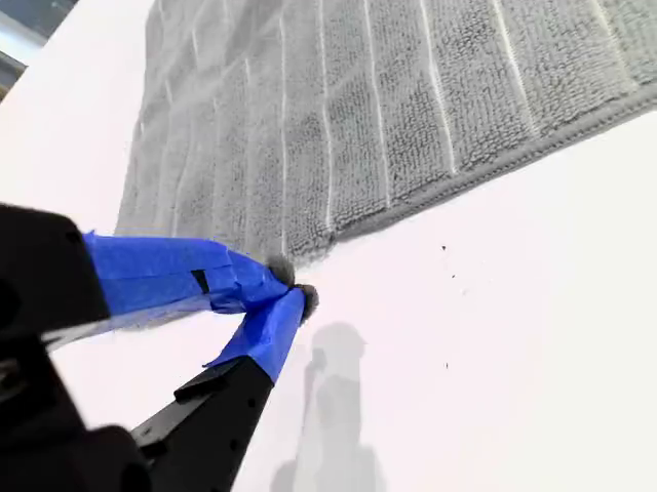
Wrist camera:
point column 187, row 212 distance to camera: 232 mm
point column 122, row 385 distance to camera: 222 mm
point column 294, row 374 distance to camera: 159 mm
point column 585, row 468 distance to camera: 99 mm
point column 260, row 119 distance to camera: 218 mm
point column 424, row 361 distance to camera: 131 mm
